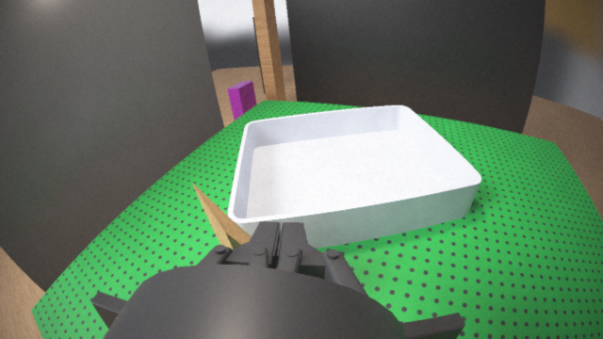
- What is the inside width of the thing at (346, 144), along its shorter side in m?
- Approx. 0.235 m.
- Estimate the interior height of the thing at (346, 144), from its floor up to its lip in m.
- Approx. 0.051 m.
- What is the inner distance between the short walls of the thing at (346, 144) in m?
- Approx. 0.291 m.
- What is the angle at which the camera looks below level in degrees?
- Approx. 35 deg.
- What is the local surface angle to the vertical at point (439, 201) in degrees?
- Approx. 0 deg.
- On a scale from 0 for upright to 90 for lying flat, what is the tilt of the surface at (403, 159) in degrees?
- Approx. 90 deg.
